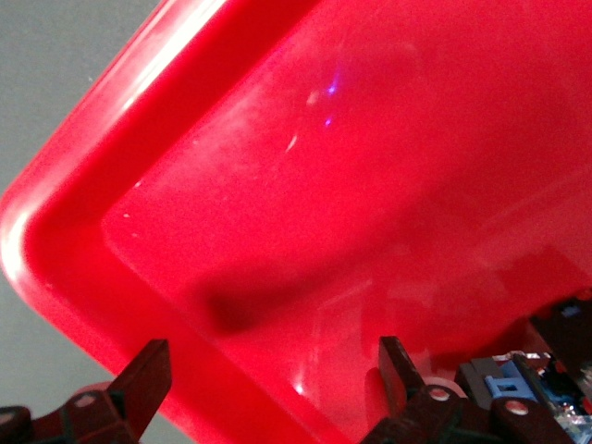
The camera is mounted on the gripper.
- Do you know how far the fingertips are from the red tray @ (351, 167), in inches? A rough figure will do. Tell me briefly.
- It's 4 inches.
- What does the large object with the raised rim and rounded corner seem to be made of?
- Shiny plastic
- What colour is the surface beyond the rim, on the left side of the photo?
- The surface on the left is grey.
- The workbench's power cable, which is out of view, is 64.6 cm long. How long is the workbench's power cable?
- 64.6 cm
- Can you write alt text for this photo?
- Close-up from above of a glossy red tray's corner on a grey surface, with dark gripper fingers along the bottom edge.
